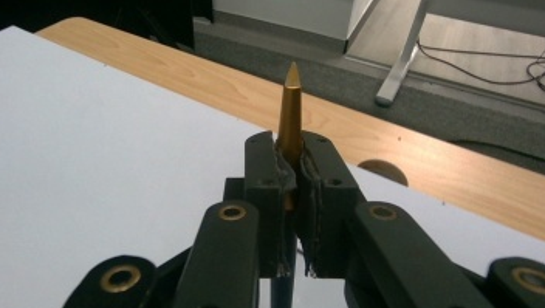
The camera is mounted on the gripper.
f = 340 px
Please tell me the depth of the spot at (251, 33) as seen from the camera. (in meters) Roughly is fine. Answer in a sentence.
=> From the lens, the spot at (251, 33) is about 1.84 m away.
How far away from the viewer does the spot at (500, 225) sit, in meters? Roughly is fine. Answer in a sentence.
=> The spot at (500, 225) lies at roughly 0.28 m from the camera.
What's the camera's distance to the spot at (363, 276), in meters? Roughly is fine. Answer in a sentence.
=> The spot at (363, 276) lies at roughly 0.07 m from the camera.
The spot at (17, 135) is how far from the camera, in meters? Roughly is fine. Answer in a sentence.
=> The spot at (17, 135) sits 0.32 m from the camera.
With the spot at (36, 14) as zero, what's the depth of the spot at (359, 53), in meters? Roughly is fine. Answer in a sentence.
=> With the spot at (36, 14) set to zero depth, the spot at (359, 53) sits at 0.68 m.
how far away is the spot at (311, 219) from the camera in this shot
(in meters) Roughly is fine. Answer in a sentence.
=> The z-distance from the camera to the spot at (311, 219) is 0.08 m.
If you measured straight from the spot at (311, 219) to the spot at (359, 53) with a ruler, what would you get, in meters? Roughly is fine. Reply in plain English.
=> Straight-line distance, the spot at (311, 219) to the spot at (359, 53): 1.76 m.
